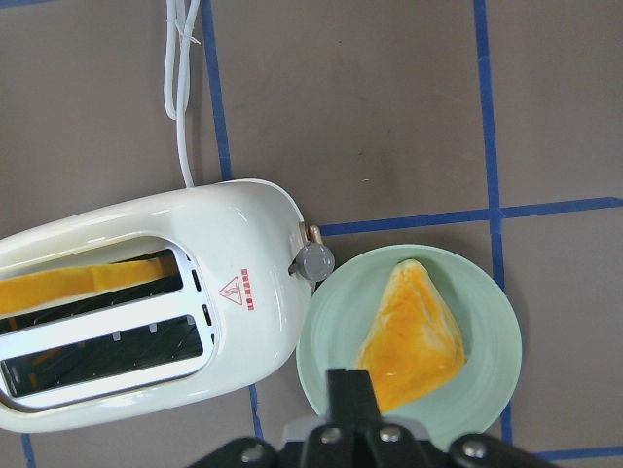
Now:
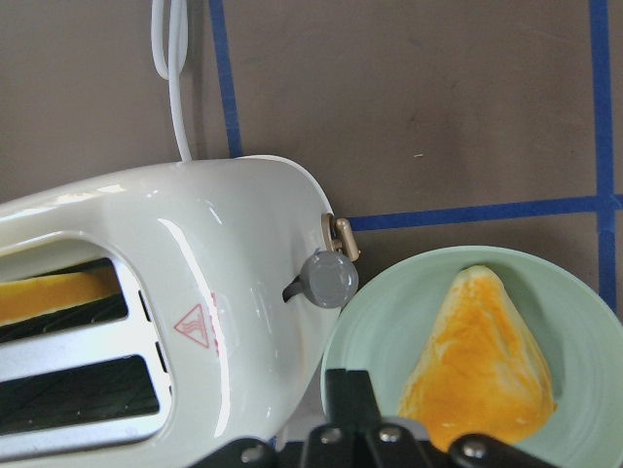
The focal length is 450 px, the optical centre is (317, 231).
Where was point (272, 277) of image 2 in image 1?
[281, 259]
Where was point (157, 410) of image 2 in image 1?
[201, 353]
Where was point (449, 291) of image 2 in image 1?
[389, 278]
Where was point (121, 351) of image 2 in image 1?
[176, 313]
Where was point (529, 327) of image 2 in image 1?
[446, 303]
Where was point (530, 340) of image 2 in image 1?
[446, 311]
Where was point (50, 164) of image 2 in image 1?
[65, 184]
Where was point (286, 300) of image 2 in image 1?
[290, 274]
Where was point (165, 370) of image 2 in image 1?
[209, 324]
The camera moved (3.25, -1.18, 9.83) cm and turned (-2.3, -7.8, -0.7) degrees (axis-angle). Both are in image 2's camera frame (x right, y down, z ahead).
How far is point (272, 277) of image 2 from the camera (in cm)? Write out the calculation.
Match in image 1: (281, 259)
Lens distortion: small
With the camera's turn undone = (281, 259) rotated by (2.3, 7.8, 0.7) degrees = (342, 241)
Shift in x = 342 - 272 = 70 px
Pixels from centre = 342 - 317 = 25 px
Depth = (focal length * move right - pixels from centre * move ahead) / shift = (450 * 3.25 - 25 * 9.83) / 70 = (1462.5 - 245.75) / 70 = 1216.75 / 70 = 17.4 cm
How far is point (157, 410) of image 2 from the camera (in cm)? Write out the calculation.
Match in image 1: (201, 353)
Lens distortion: small
With the camera's turn undone = (201, 353) rotated by (2.3, 7.8, 0.7) degrees = (264, 330)
Shift in x = 264 - 157 = 107 px
Pixels from centre = 264 - 317 = -53 px
Depth = (focal length * move right - pixels from centre * move ahead) / shift = (450 * 3.25 - (-53) * 9.83) / 107 = (1462.5 - (-520.99)) / 107 = 1983.49 / 107 = 18.5 cm
